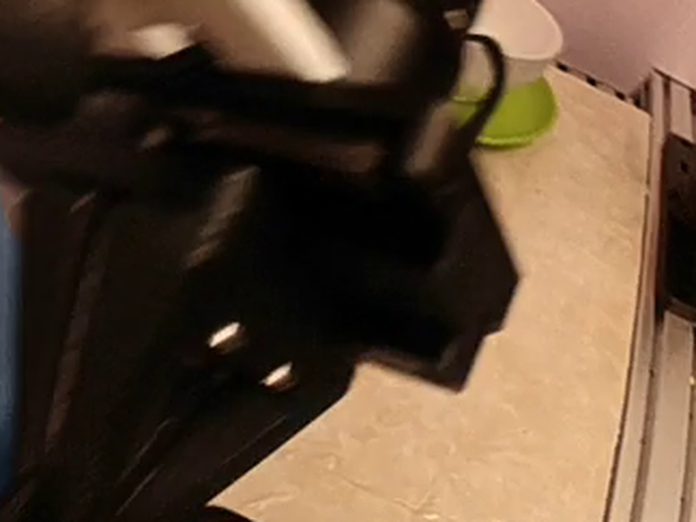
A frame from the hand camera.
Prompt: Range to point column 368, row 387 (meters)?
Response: It's 0.359 m away.

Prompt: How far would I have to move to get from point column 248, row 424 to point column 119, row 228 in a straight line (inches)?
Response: About 1.8 in, straight-line.

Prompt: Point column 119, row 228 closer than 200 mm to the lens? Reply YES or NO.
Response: YES

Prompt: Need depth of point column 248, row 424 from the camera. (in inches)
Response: Looks like 5.5 in.

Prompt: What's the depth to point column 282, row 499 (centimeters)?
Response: Looks like 31.0 cm.

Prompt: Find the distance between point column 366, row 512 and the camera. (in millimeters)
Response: Close to 315 mm.

